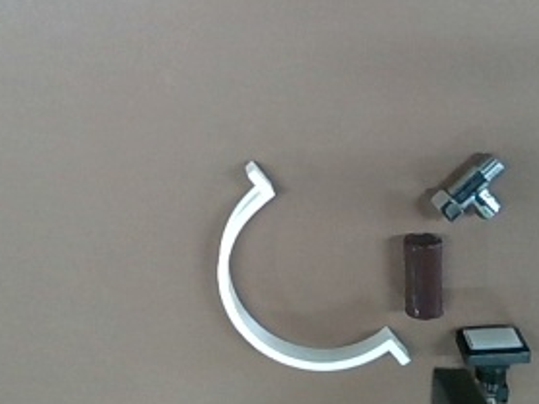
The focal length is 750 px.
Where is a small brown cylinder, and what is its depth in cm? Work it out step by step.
Location: (425, 247)
Endpoints: (422, 233), (425, 319)
Size in the image = sqrt((425 - 422)^2 + (319 - 233)^2) = 86 px
True size ≈ 6.6 cm
Depth = focal length * true size / size in the image = 750 * 6.6 / 86 = 57.6 cm
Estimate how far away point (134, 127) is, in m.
0.579
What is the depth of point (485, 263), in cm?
59.7
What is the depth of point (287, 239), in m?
0.594
